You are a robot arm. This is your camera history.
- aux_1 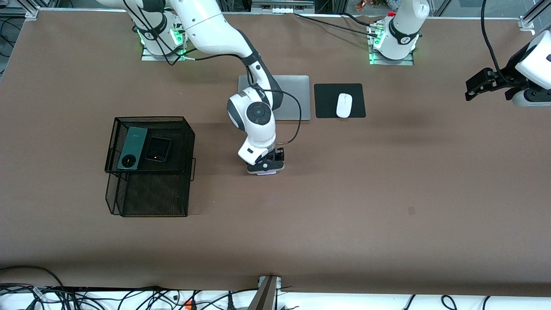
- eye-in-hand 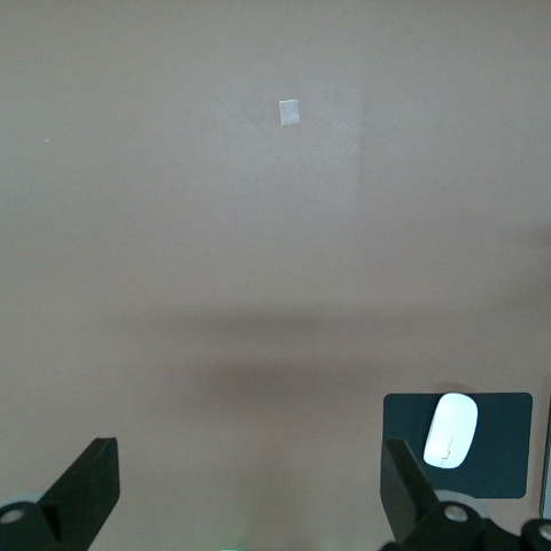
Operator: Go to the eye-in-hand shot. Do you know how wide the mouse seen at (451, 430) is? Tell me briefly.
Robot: My estimate is 6.1 cm.
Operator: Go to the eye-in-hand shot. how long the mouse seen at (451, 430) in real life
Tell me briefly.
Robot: Best guess, 11.2 cm.
